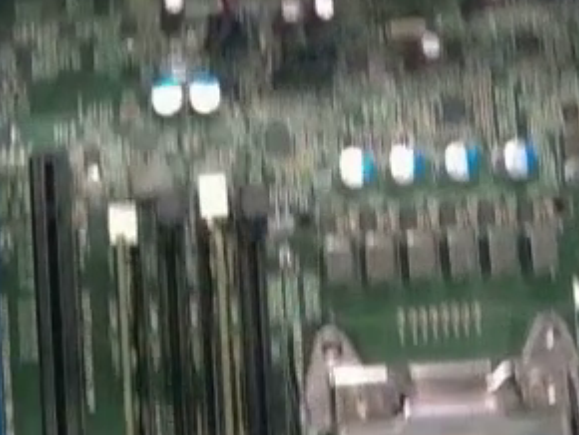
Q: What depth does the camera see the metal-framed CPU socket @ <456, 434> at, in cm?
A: 20.1 centimetres
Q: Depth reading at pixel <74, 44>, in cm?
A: 19.6 centimetres
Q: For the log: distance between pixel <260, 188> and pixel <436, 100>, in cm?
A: 5.6 centimetres
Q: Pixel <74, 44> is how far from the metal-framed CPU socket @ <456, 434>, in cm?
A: 13.5 centimetres
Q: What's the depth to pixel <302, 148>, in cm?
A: 20.4 centimetres
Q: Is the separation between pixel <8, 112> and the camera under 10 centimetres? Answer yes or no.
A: no
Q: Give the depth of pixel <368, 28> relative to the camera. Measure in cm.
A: 20.7 centimetres
